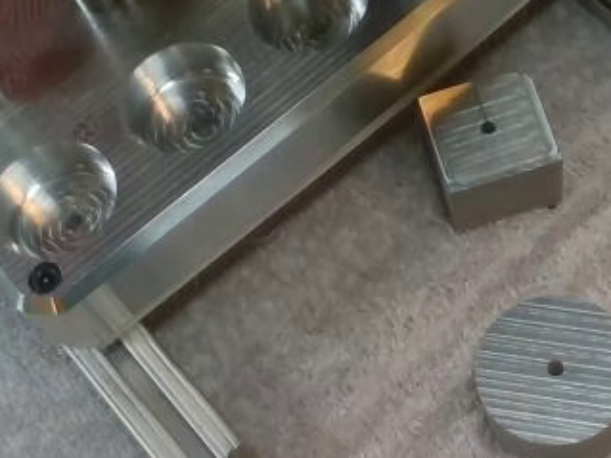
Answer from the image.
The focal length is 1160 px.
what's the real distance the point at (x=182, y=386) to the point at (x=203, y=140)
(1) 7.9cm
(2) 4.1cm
(1)
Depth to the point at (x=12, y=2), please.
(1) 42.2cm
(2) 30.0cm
(1)
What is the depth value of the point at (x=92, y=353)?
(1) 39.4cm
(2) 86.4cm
(1)
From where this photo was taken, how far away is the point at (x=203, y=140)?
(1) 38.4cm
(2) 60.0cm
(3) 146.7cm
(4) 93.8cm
(1)
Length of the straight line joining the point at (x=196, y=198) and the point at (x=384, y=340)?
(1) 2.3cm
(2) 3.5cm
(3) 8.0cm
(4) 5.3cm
(3)
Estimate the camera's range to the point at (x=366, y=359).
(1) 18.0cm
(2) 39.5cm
(2)
